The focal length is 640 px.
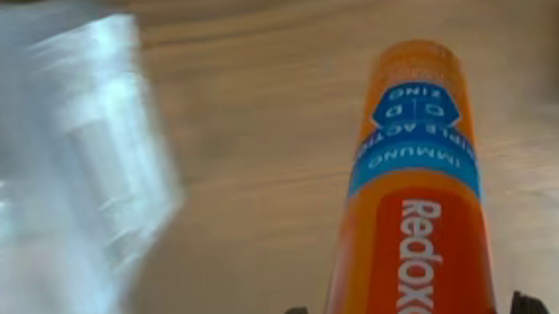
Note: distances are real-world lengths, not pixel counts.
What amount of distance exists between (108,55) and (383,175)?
7.47 inches

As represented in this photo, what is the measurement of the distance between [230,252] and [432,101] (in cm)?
22.4

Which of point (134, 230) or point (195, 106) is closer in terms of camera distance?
point (134, 230)

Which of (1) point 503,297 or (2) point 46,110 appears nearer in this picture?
(2) point 46,110

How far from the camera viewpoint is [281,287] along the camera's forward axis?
13.18 inches

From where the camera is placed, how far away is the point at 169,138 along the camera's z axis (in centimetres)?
31.6

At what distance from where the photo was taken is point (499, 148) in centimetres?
28.1

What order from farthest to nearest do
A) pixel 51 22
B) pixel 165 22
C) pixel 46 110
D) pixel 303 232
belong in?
pixel 303 232 → pixel 165 22 → pixel 51 22 → pixel 46 110

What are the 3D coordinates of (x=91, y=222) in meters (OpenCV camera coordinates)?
(-0.064, 0.022, 0.235)

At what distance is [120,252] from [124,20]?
0.333 feet

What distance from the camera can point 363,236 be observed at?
0.10 meters

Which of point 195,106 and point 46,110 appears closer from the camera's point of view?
point 46,110

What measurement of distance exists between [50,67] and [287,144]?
11.4 cm

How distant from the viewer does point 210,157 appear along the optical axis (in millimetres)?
316

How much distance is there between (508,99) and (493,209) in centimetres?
5.5

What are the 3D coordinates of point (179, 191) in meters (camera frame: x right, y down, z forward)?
(-0.048, 0.016, 0.326)

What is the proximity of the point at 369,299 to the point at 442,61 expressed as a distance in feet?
0.25

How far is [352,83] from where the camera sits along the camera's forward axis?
28.5cm

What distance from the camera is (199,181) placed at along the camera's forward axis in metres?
0.32

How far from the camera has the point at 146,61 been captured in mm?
303

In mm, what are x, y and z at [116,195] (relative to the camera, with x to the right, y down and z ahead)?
(-62, 14, 260)

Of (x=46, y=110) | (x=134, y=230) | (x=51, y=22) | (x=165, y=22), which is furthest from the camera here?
(x=165, y=22)

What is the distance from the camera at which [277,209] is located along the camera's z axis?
0.32 metres
